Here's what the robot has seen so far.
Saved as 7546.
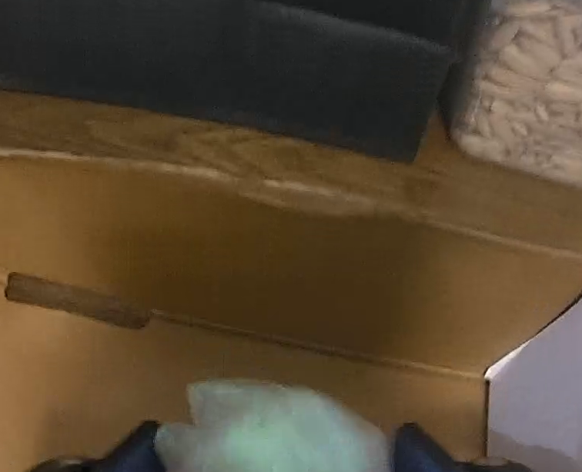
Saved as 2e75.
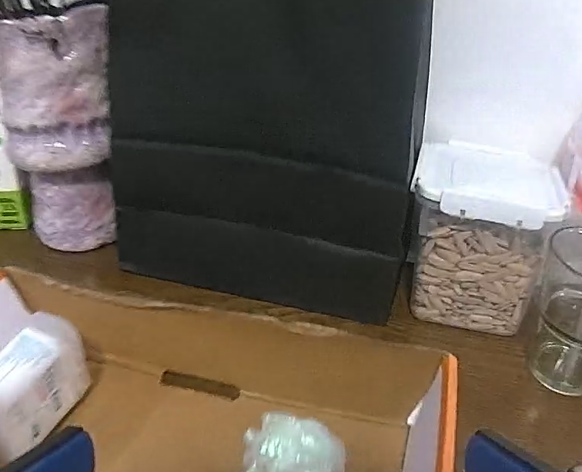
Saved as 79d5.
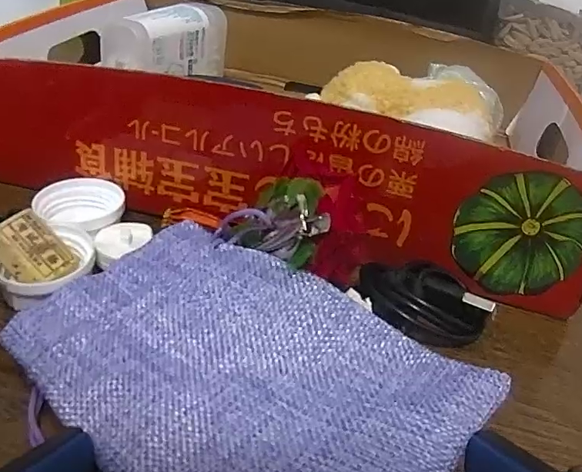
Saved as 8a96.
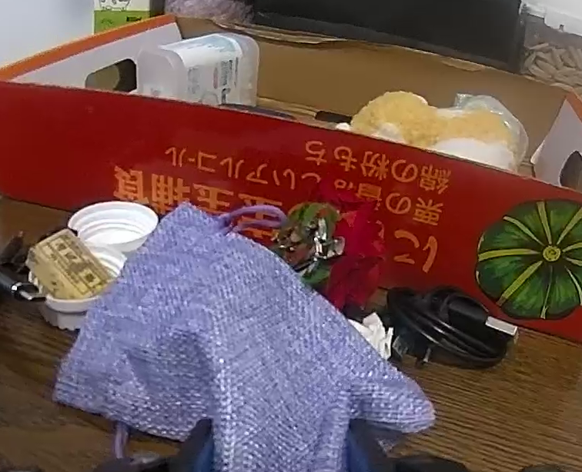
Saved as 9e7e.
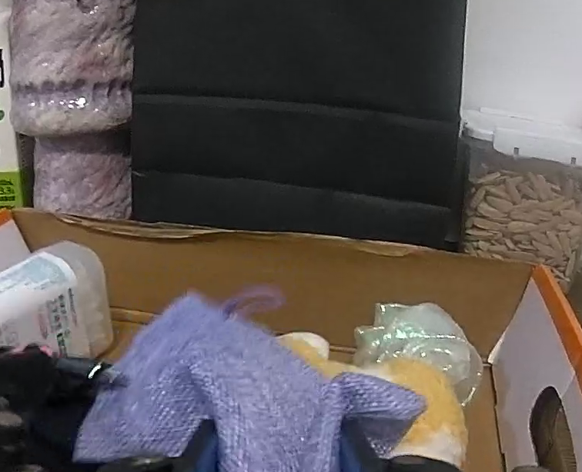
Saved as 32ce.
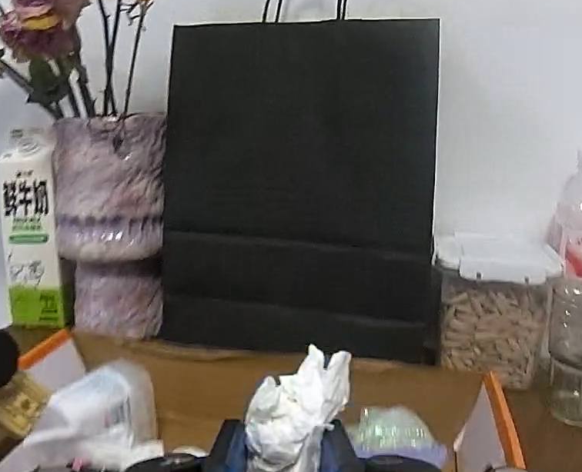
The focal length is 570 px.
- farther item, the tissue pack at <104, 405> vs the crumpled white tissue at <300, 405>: the tissue pack
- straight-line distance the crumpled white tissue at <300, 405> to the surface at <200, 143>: 16.5 in
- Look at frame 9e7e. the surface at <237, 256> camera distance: 12.8 in
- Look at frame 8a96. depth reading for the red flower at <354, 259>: 7.6 in
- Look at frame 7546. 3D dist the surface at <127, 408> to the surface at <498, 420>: 4.7 in
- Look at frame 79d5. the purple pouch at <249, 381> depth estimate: 5.8 in
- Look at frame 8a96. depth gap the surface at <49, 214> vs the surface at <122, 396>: 5.0 in
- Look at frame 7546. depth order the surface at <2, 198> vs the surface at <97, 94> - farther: the surface at <97, 94>
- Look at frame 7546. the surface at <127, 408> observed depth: 6.8 in
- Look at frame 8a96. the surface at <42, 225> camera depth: 10.9 in
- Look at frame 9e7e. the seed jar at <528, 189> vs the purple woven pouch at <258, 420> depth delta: 10.3 in
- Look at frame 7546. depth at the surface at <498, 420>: 6.7 in
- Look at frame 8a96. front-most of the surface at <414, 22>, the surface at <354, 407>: the surface at <354, 407>
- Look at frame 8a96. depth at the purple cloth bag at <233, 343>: 5.7 in
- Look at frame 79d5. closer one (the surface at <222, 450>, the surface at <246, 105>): the surface at <222, 450>
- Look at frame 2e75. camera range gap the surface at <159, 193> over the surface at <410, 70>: 4.8 in
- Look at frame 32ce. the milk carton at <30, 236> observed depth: 23.9 in
